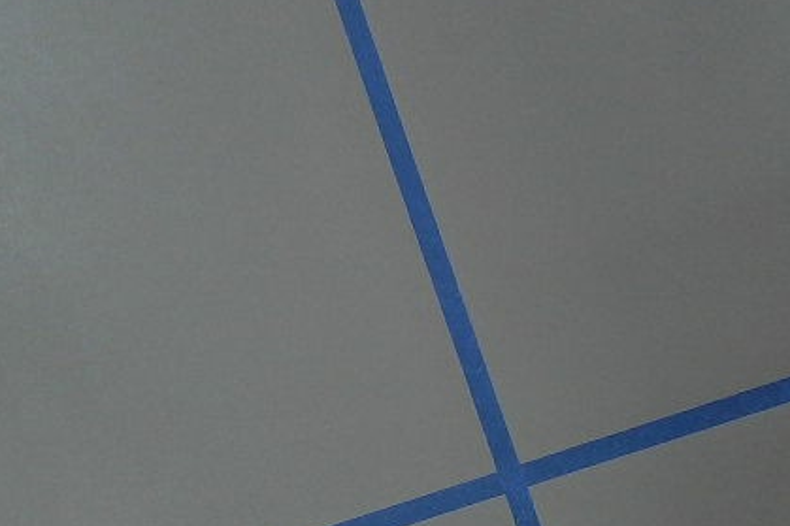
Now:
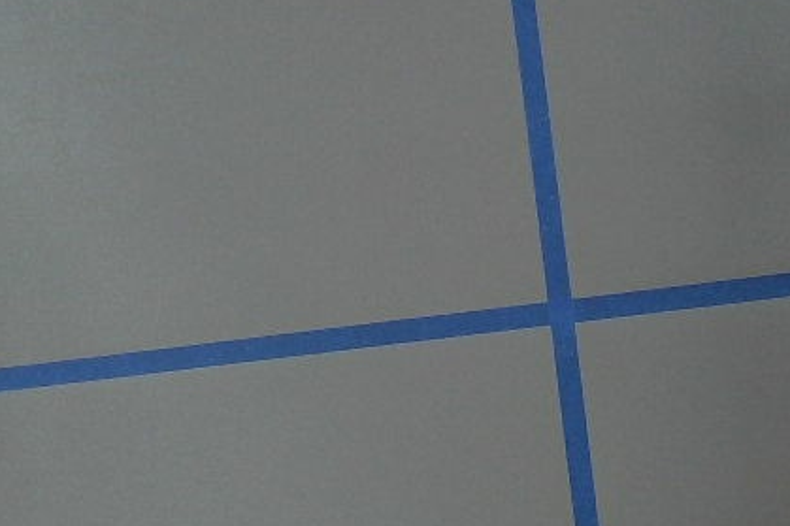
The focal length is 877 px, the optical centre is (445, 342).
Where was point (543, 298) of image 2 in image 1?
[492, 469]
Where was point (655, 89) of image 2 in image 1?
[557, 244]
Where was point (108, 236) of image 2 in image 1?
[65, 491]
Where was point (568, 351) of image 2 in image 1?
[529, 519]
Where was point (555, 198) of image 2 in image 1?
[483, 370]
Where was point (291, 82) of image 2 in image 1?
[205, 308]
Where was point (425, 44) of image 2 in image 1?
[325, 246]
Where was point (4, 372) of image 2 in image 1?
out of view
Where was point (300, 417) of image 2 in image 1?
out of view
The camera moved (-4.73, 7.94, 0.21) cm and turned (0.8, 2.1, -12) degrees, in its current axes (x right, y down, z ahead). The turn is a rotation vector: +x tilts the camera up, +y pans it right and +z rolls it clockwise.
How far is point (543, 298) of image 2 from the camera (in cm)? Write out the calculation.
In image 1: (492, 469)
Lens distortion: small
Without the rotation = (492, 469) rotated by (-0.8, -2.1, 12) degrees = (431, 485)
Disparity in y = 485 − 298 = 187 px
Pixels from centre = 485 − 342 = 143 px
Depth = (focal length × move down − pixels from centre × move ahead) ÷ disparity = (877 × 7.94 − 143 × 0.21) ÷ 187 = (6963.38 − 30.03) ÷ 187 = 6933.35 ÷ 187 = 37.1 cm
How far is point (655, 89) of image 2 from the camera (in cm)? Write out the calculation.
In image 1: (557, 244)
Lens distortion: small
Without the rotation = (557, 244) rotated by (-0.8, -2.1, 12) degrees = (541, 279)
Disparity in y = 279 − 89 = 190 px
Pixels from centre = 279 − 342 = -63 px
Depth = (focal length × move down − pixels from centre × move ahead) ÷ disparity = (877 × 7.94 − (-63) × 0.21) ÷ 190 = (6963.38 − (-13.23)) ÷ 190 = 6976.61 ÷ 190 = 36.7 cm
